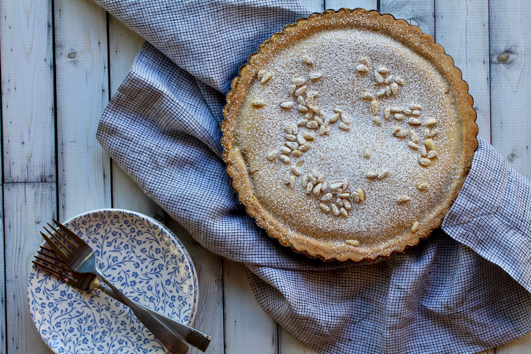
What distance is the golden pastry crust @ (x=296, y=36) from the camera at in centimeters?
I'd estimate 53.5 cm.
What's the range from the camera to the round tart @ (x=349, y=136) in centimeters?
Looks like 53.3 cm.
Distance of the spot at (x=143, y=68) from the lens in centimeters?
Maybe 54.9 cm.
Is the fork handle @ (x=160, y=317) more distant from the camera than 26 cm? True or false?
true
Taking depth into account, what's the distance between the fork handle @ (x=160, y=317) and the fork tine @ (x=57, y=266) in centimeters?
11.5 cm
Please report the distance between the lens and the fork tine @ (x=57, y=266). In centimeters, please.
It's 54.4 cm away.
